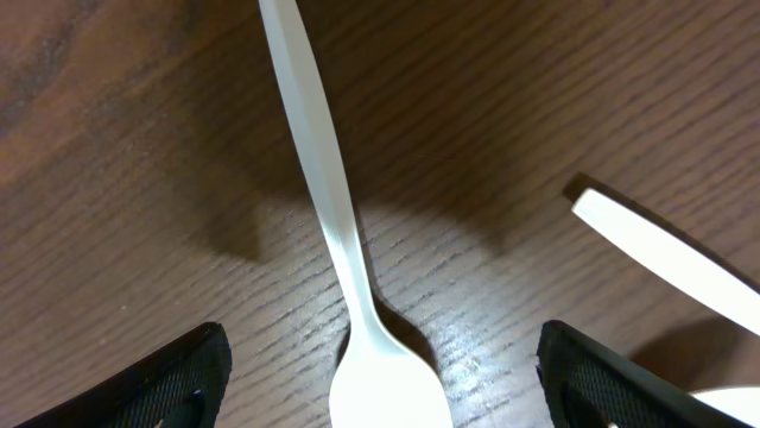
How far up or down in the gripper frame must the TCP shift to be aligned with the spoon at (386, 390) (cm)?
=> 3.1 cm down.
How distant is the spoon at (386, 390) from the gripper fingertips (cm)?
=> About 3.4 cm.
